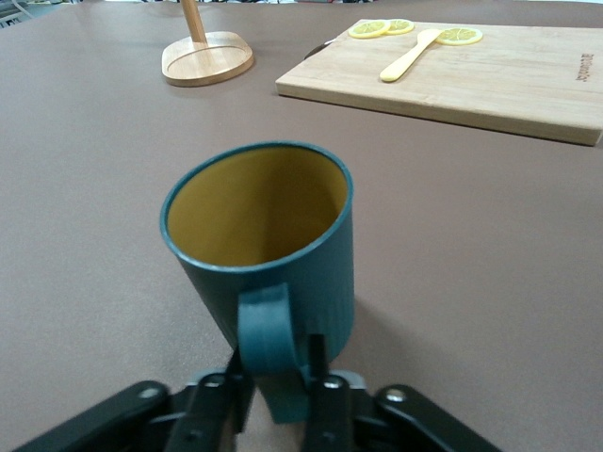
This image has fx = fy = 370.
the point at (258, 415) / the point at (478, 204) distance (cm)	21
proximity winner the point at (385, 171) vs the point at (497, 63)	point at (385, 171)
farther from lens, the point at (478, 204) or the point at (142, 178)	point at (142, 178)
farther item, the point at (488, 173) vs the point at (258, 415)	point at (488, 173)
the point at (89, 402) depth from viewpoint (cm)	20
